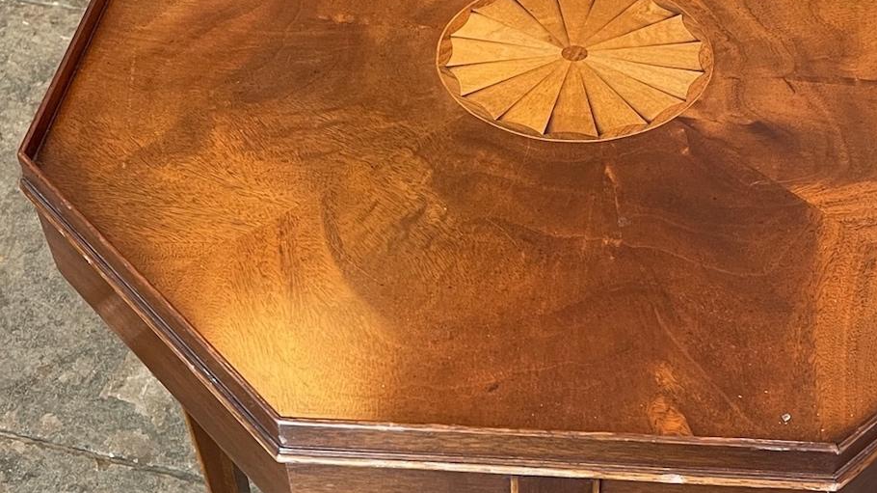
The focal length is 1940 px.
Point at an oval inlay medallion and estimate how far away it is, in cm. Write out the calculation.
Pixel: (572, 58)
Endpoints: (438, 56), (709, 61)
Size in the image = √((709 − 438)² + (61 − 56)²) = 271 px
Real size ≈ 18.4 cm
Distance = focal length × real size ÷ size in the image = 1940 × 18.4 ÷ 271 = 131.7 cm
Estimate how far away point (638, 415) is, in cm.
109.2
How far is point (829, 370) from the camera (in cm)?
112.0
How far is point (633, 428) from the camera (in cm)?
108.5
